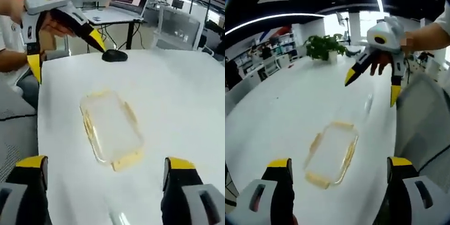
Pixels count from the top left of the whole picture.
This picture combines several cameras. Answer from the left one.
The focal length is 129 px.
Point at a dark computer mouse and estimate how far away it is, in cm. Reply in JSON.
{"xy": [115, 55], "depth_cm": 47.6}
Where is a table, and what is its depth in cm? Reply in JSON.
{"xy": [200, 98], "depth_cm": 35.7}
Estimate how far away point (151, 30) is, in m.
3.199
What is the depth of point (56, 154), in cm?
22.7
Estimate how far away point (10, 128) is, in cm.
21.5
